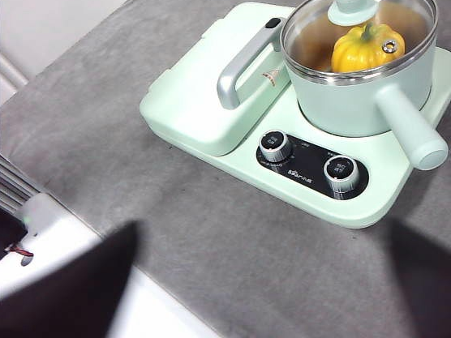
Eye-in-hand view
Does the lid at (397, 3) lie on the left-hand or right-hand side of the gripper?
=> Right, judging by the image.
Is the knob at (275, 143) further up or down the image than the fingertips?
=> In the image, the knob at (275, 143) appears further up.
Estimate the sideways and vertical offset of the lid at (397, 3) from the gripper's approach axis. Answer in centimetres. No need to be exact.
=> To line the gripper up with the lid at (397, 3) in its own frame, it should move 14 cm right and 7 cm up.
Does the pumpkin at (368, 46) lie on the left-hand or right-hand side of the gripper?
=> Right, judging by the image.
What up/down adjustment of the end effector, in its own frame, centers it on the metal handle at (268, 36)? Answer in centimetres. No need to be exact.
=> Shift 3 cm up.
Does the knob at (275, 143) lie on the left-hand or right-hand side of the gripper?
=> Right, judging by the image.
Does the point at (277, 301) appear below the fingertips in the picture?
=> Yes.
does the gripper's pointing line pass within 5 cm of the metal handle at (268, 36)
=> yes
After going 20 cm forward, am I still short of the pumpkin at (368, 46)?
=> yes
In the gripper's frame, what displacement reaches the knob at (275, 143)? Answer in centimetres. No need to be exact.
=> Go 1 cm right, 8 cm down and 27 cm forward.
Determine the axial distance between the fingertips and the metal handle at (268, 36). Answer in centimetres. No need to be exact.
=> Something like 35 cm.
